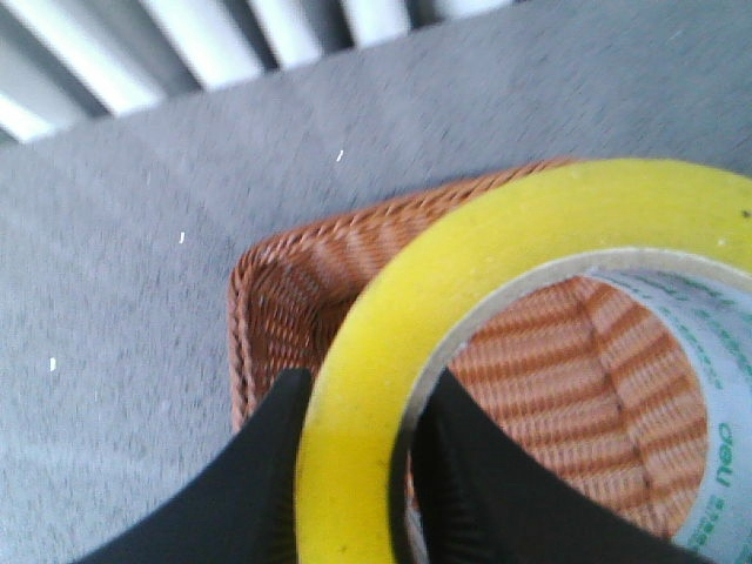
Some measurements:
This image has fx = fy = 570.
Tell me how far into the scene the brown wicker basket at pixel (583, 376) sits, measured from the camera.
I'd estimate 34.7 cm.

